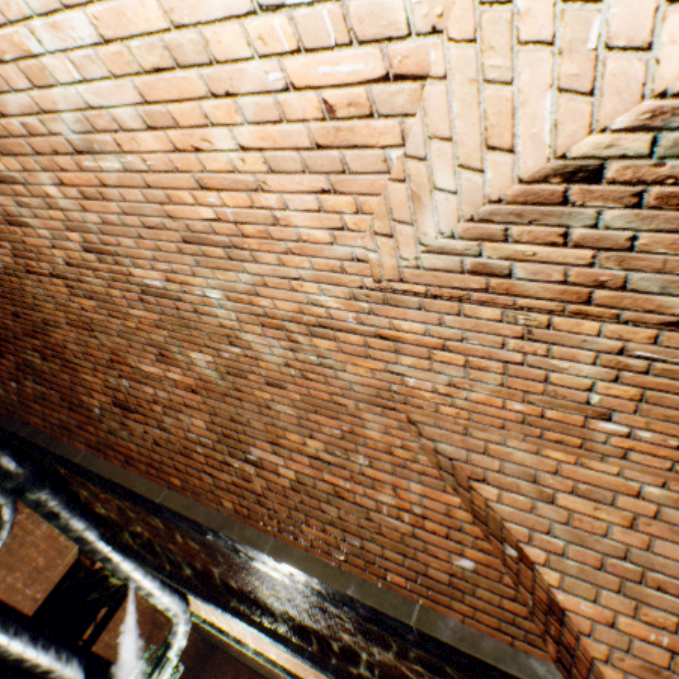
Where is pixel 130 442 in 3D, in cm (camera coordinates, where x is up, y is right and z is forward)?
(-95, -196, 463)

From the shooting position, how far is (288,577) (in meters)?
4.27

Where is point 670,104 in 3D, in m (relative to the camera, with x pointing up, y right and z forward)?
(0.40, 0.56, 0.79)

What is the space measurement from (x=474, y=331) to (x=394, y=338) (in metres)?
0.38

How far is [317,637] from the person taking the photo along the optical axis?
7766mm

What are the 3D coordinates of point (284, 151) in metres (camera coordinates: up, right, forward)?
(0.63, -0.18, 1.56)

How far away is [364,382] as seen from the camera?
97.9 inches

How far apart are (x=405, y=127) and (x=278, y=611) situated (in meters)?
8.35

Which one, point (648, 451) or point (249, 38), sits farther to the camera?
point (648, 451)

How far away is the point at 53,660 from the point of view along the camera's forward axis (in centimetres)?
1230

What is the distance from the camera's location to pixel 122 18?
1.34m

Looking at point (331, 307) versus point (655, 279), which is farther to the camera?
point (331, 307)

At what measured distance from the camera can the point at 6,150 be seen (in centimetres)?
230

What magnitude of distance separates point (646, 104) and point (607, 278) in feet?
2.20

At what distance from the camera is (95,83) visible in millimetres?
1636

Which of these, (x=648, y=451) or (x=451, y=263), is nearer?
(x=451, y=263)

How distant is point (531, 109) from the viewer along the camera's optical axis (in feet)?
3.25

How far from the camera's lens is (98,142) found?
1934mm

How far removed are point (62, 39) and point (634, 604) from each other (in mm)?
3224

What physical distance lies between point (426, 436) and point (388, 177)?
1.47 metres

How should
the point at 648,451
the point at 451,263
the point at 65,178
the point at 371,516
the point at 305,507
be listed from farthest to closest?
the point at 305,507
the point at 371,516
the point at 65,178
the point at 648,451
the point at 451,263

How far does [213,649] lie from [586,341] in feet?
84.4

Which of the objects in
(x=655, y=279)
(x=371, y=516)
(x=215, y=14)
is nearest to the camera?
(x=215, y=14)
